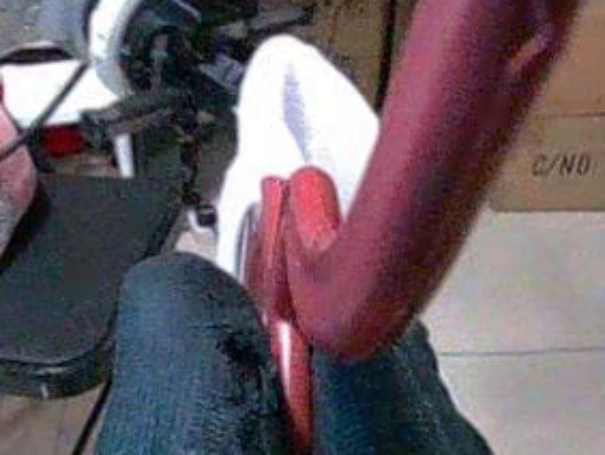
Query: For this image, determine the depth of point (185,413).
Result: Approx. 0.065 metres.
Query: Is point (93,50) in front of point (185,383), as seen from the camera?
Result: No.
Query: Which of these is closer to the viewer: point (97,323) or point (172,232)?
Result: Point (97,323).
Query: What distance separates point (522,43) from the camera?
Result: Approx. 0.053 metres.
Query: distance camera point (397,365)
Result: Approx. 0.072 metres.
